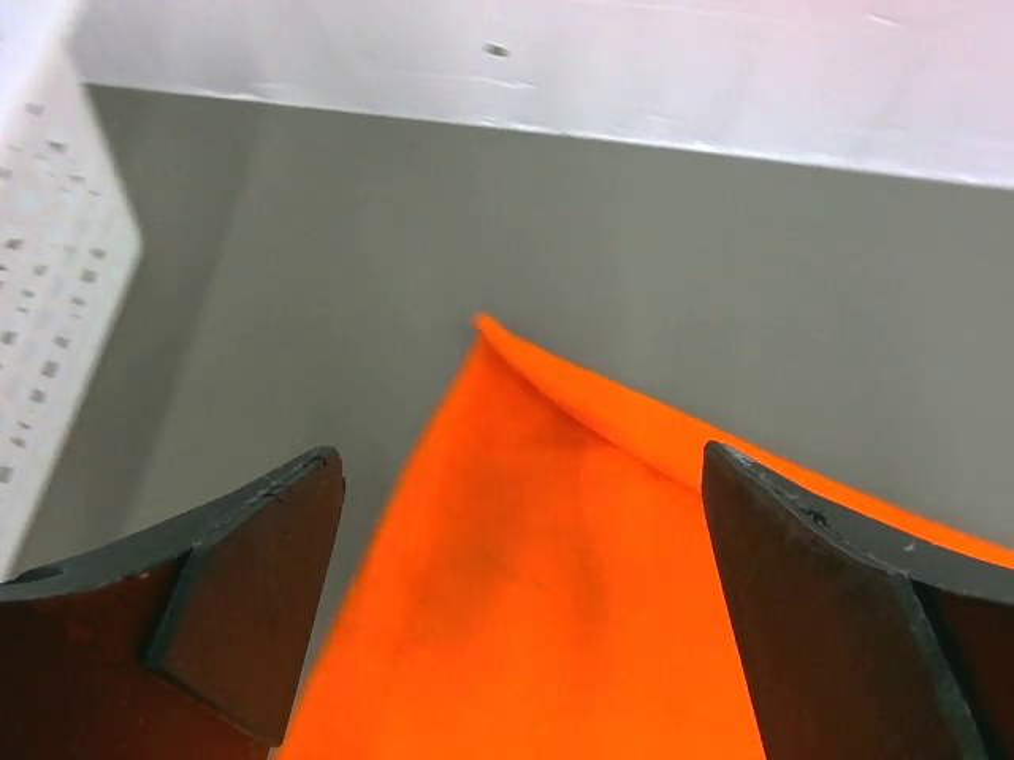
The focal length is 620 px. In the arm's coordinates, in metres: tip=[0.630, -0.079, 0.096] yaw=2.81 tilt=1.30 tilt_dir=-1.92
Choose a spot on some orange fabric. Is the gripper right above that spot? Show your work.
Orange fabric: pixel (533, 613)
Spot straight below the gripper: (510, 516)
Gap right in the picture: about 0.007 m
Gap up in the picture: about -0.030 m
Picture right, in the arm's axes = (cos(yaw), sin(yaw)) = (cos(2.81), sin(2.81)) = (-0.946, 0.326)
Picture up, in the arm's axes = (-sin(yaw), cos(yaw)) = (-0.326, -0.946)
Move = gap right * picture right + gap up * picture up = 0.007 * (-0.946, 0.326) + (-0.030) * (-0.326, -0.946) = (0.003, 0.031) m
Goal = tip + move = (0.630, -0.079) + (0.003, 0.031) = (0.633, -0.048) m
Length of the move = sqrt(0.003^2 + 0.031^2) = 0.031 m
Lined up (within 0.02 m)? 0.031 >= 0.02, so no
